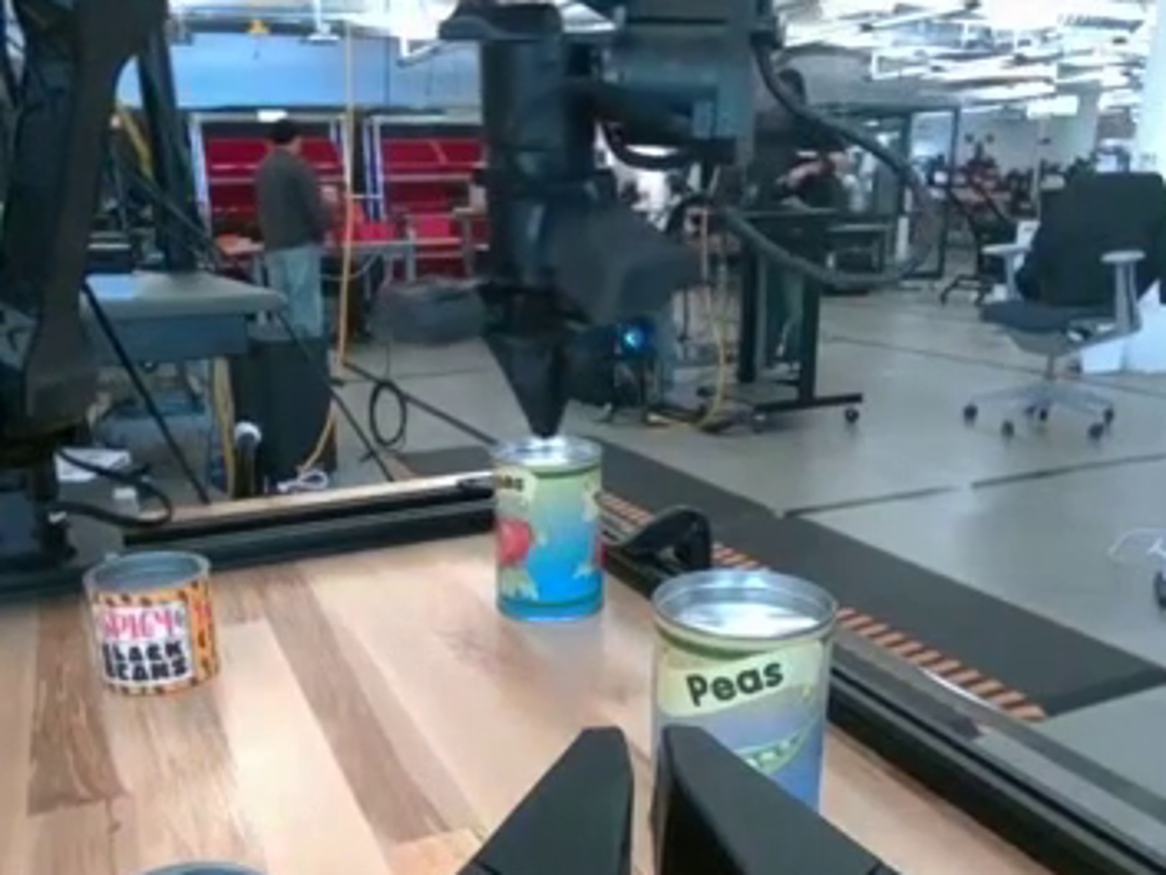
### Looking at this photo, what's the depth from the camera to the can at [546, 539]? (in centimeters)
Approximately 63.8 cm.

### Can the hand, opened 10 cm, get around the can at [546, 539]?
yes

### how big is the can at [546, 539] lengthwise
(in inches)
Approximately 4.3 in.

